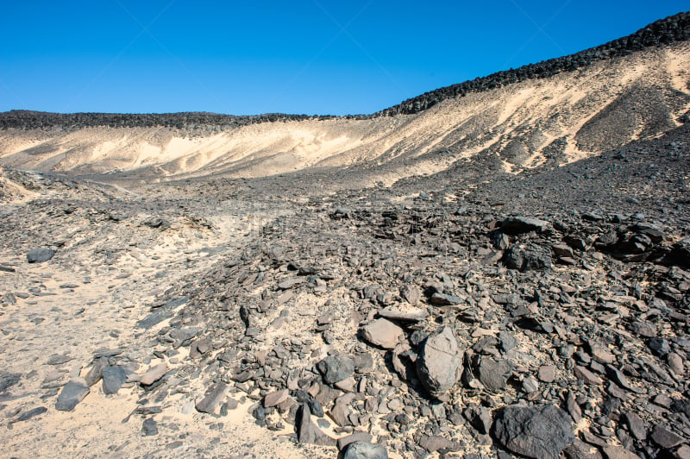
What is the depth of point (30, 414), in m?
3.53
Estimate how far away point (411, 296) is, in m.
4.61
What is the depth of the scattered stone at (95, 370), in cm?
407.4
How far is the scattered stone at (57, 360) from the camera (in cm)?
447.1
